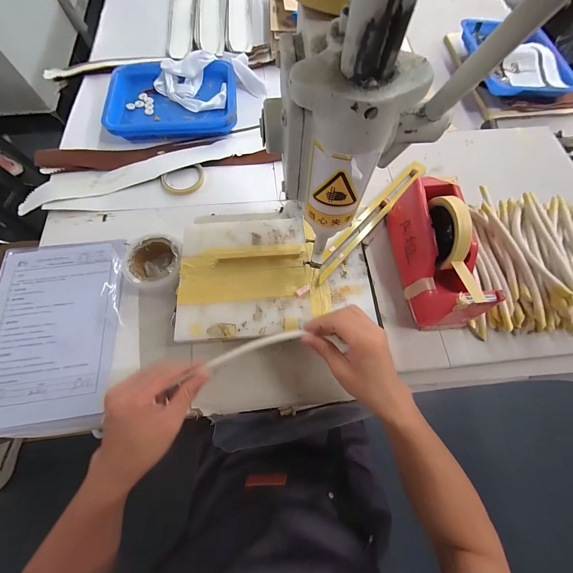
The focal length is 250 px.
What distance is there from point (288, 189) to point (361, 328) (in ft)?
0.545

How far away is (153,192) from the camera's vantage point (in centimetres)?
51.7

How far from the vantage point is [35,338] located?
40.6 centimetres

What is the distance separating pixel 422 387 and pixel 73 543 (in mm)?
476

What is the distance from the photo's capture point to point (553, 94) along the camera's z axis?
572 mm

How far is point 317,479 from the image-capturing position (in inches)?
17.59

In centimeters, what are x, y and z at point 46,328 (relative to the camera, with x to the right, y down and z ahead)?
(-39.7, 7.0, 41.6)

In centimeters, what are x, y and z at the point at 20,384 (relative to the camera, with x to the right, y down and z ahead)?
(-40.9, 15.0, 38.7)

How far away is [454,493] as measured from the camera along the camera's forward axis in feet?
0.972

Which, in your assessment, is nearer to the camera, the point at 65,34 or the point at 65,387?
the point at 65,387

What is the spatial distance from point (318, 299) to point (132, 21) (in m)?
1.961

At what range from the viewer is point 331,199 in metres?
0.221

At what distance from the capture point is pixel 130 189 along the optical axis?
51.5 cm

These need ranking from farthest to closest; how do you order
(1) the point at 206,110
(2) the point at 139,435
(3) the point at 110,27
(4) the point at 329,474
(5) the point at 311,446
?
(3) the point at 110,27 → (1) the point at 206,110 → (5) the point at 311,446 → (4) the point at 329,474 → (2) the point at 139,435

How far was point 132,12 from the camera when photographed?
1340 mm

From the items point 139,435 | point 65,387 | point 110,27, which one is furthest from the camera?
point 110,27

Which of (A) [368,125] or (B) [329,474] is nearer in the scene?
(A) [368,125]

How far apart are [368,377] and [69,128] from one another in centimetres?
76.7

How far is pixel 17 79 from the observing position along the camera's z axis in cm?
148.7

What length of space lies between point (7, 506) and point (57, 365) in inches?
48.99

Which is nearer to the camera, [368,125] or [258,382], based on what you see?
[368,125]

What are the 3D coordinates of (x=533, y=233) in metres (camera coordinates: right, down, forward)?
(0.360, -0.077, 0.366)

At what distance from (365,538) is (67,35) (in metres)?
2.462
